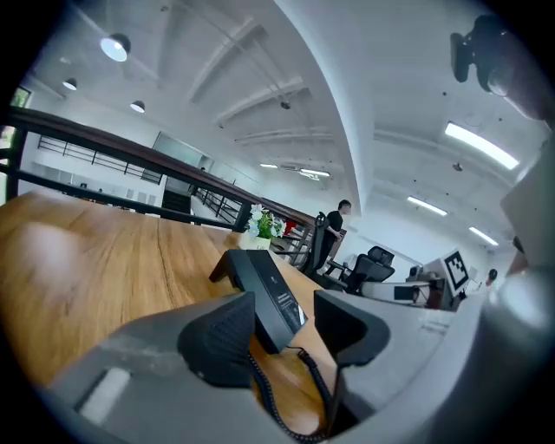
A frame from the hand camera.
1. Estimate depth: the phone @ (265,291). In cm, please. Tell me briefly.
The phone @ (265,291) has a depth from the camera of 21.7 centimetres.
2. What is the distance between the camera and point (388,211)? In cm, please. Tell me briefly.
Measured from the camera, point (388,211) is 361.8 centimetres away.
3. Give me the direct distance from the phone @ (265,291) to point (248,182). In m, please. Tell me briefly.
Measured in 3D, the distance from the phone @ (265,291) to point (248,182) is 6.147 metres.
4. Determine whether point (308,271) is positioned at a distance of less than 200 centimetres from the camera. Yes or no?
yes
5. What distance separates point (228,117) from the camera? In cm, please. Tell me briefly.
The camera is separated from point (228,117) by 366.6 centimetres.
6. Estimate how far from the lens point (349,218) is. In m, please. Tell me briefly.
Point (349,218) is at a depth of 4.376 metres.
